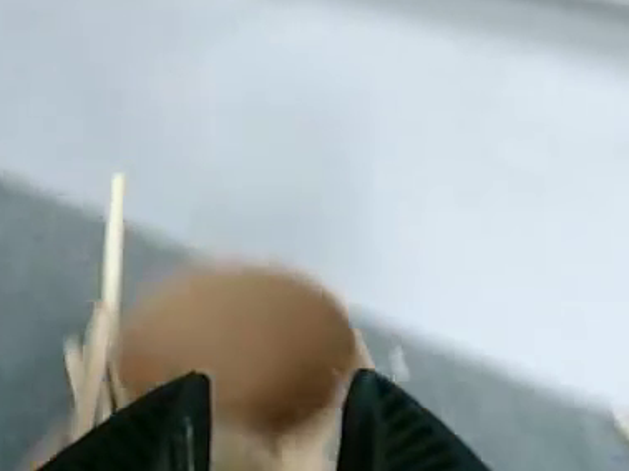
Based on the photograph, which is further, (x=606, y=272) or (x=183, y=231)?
(x=183, y=231)

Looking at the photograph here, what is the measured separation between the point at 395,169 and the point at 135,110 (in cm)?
17.5

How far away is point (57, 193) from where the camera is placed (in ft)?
1.829

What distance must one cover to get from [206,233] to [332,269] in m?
0.094

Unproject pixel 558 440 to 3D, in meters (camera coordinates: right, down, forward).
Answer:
(0.137, 0.115, 0.430)

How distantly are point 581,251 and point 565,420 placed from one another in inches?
4.25

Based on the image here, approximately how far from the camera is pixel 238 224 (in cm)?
49.3

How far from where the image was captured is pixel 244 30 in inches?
16.03

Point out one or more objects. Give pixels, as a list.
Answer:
- blurred cup (234, 339)

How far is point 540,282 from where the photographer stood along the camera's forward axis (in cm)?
42.0

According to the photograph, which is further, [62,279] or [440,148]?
[62,279]

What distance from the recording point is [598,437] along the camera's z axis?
43.5 cm

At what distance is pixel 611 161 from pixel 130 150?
0.296m

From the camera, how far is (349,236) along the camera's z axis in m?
0.458

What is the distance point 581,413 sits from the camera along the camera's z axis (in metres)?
0.447

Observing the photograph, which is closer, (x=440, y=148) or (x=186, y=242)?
(x=440, y=148)

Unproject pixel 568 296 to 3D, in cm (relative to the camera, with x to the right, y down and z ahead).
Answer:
(13.7, 3.3, 41.7)

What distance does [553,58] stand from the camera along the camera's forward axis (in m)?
0.346
